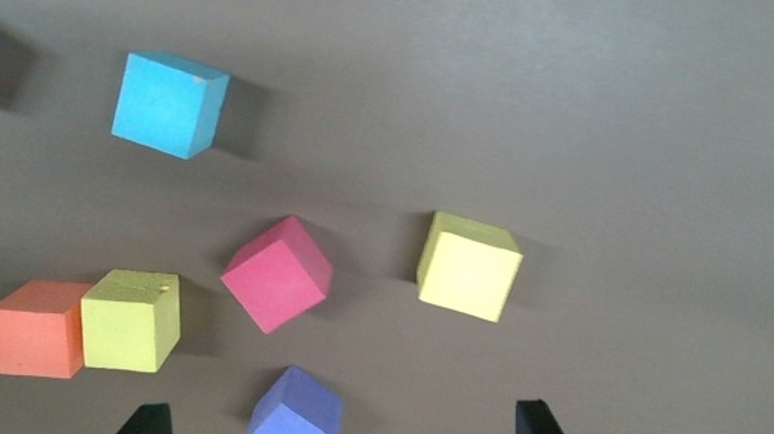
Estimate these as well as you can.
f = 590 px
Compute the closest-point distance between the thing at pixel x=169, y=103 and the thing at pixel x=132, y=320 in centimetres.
12

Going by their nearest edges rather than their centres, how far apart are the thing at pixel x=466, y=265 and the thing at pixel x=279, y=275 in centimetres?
7

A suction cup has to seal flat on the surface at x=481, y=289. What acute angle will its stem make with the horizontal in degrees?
89

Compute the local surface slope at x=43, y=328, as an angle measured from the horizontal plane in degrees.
1

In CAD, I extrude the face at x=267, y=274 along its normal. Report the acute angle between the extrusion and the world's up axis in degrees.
1

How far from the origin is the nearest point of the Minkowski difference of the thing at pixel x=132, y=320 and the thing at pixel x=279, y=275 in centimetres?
6

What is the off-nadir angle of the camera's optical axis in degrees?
18

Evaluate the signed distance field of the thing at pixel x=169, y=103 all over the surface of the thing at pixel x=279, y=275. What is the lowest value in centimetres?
8

